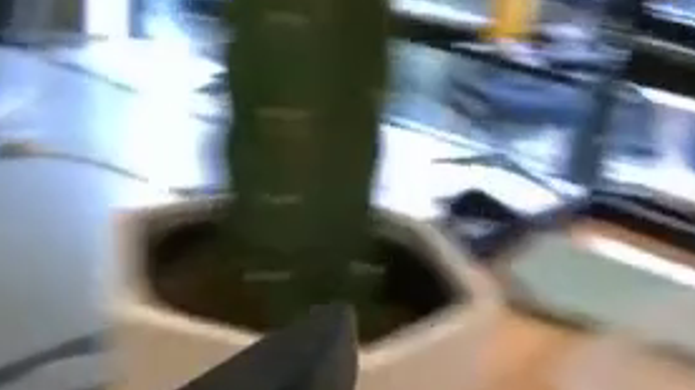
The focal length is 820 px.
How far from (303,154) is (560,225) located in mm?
543

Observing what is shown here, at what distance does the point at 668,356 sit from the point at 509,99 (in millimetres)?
2248

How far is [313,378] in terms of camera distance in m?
0.086

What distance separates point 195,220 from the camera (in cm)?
31.9

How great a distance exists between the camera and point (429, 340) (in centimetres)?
27.7

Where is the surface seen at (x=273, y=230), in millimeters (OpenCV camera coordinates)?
(-24, 12, 282)

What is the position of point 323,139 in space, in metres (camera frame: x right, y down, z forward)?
(-0.006, -0.017, 0.262)

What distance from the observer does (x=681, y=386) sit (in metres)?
0.532

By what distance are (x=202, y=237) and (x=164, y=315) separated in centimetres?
6.4

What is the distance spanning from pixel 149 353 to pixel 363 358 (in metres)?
0.065

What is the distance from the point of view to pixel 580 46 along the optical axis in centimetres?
211.3

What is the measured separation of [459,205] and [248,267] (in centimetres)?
47.4

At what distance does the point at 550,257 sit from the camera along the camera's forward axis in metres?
0.674

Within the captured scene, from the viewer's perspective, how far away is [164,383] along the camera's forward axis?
267mm

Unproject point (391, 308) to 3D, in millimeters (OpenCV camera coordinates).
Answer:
(19, 46, 333)

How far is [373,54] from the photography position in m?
0.251

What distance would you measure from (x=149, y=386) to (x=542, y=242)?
1.617ft

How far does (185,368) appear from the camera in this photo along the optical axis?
264 millimetres
